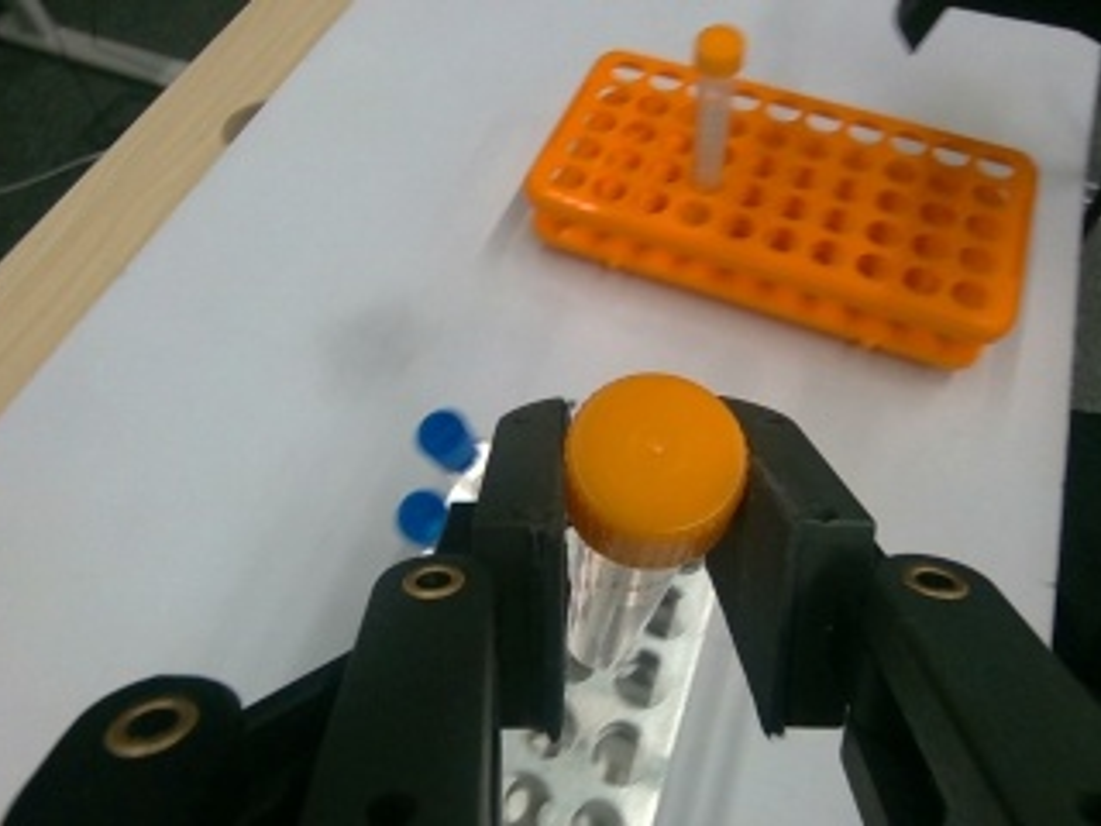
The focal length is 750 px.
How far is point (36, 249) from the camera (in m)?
0.459
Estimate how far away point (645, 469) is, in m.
0.087
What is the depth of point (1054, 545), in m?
0.335
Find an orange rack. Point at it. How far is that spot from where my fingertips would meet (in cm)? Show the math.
Where the fingertips would meet: pixel (635, 463), depth ~ 11.4 cm
Orange rack: pixel (858, 232), depth ~ 36.1 cm
Forward = object depth - fingertip depth = 36.1 - 11.4 = 24.7 cm
Right of the fingertips ~ 12.9 cm
Down from the fingertips ~ -9.5 cm
Distance = sqrt(forward**2 + right**2 + down**2) = sqrt(24.7**2 + 12.9**2 + (-9.5)**2) = 29.4 cm
